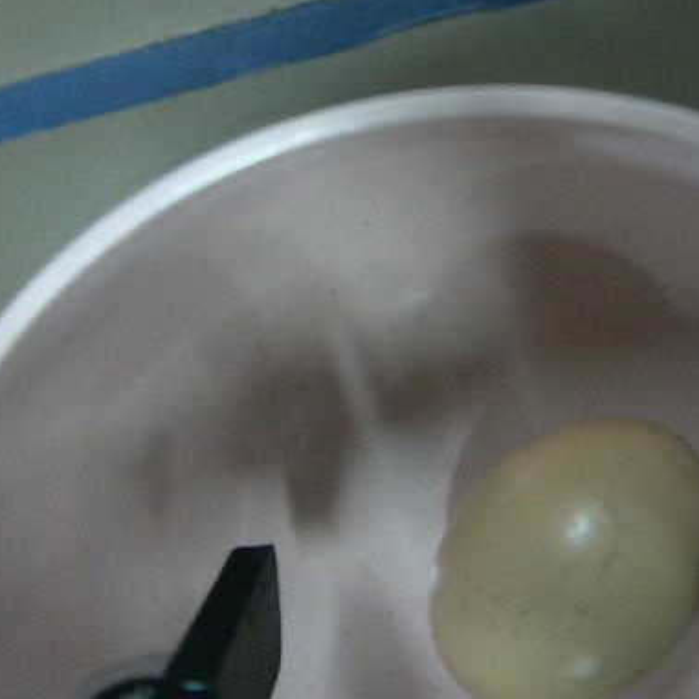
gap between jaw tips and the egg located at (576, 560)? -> Approximately 31 millimeters.
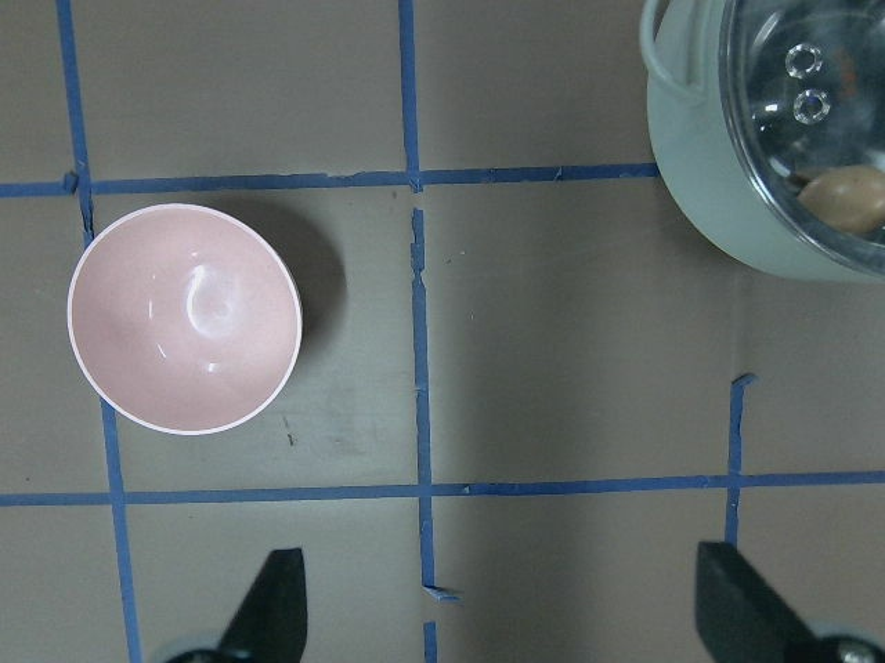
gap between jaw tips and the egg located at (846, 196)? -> Approximately 351 millimeters.
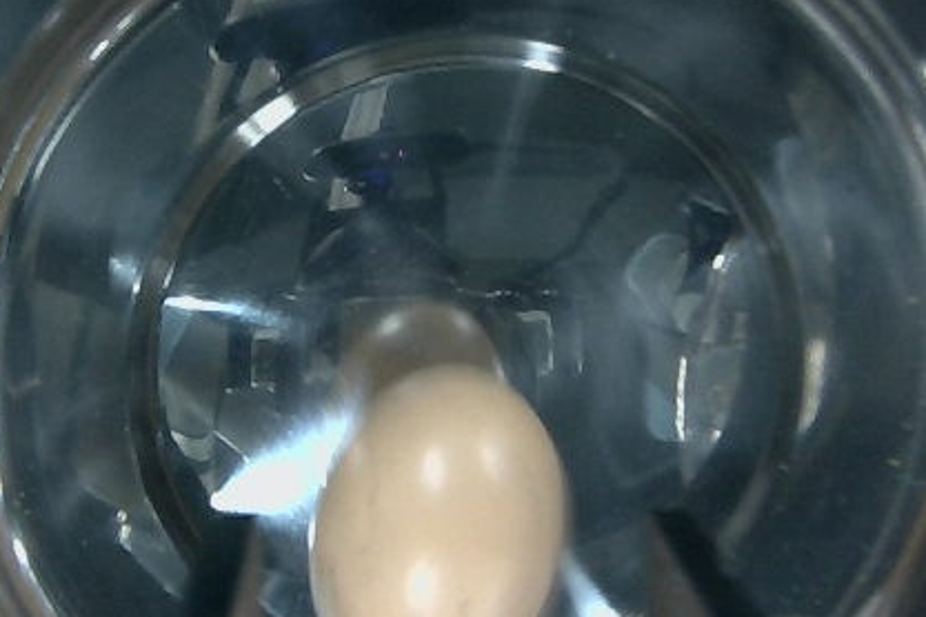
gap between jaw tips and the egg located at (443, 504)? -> Approximately 15 millimeters.
